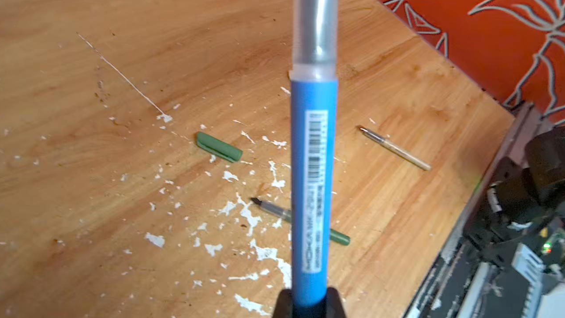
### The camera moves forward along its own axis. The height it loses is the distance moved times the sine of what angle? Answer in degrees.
57 degrees

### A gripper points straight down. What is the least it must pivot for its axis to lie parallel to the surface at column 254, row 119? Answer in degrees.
90 degrees

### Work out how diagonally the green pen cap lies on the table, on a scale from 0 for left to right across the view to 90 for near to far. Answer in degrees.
20 degrees

